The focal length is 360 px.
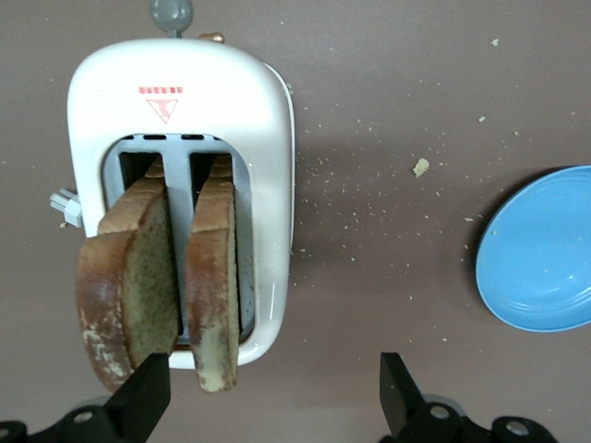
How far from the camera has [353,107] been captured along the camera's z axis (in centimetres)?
35.3

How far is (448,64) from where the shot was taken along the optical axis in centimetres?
34.0

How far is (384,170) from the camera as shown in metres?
0.374

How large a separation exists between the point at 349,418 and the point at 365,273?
0.225 metres

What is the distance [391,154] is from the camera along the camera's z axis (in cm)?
36.9

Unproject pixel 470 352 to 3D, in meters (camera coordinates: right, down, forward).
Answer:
(0.221, 0.163, 0.456)

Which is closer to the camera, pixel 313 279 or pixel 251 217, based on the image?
pixel 251 217

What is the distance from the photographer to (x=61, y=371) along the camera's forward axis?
45.8 cm

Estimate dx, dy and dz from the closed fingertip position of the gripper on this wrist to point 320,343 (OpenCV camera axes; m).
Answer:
(0.038, 0.086, 0.285)

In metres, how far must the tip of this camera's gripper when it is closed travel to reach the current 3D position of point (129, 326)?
0.072

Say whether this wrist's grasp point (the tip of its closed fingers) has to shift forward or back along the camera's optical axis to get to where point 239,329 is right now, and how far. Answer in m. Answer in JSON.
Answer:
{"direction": "forward", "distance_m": 0.087}

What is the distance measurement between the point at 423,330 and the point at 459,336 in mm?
48

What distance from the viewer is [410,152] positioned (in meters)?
0.368

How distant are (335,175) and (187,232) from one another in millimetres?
192

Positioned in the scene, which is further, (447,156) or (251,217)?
(447,156)

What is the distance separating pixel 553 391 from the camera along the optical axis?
480 mm

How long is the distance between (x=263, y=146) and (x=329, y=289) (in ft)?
0.828

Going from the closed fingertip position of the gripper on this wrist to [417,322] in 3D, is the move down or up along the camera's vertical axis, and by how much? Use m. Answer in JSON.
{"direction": "down", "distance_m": 0.057}

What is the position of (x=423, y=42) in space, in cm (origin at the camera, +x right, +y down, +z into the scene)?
(11.7, -17.2, 33.4)

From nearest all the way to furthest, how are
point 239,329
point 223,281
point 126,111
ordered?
point 223,281, point 126,111, point 239,329

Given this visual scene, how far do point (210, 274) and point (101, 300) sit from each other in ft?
0.161

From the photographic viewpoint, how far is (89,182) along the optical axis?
0.212 metres

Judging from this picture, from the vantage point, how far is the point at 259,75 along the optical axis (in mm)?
204

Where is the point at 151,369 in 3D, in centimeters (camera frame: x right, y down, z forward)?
(-5.5, 5.4, 13.4)

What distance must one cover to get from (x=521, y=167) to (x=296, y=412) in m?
0.411

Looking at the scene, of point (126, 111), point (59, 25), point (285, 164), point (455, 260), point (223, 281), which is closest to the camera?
point (223, 281)
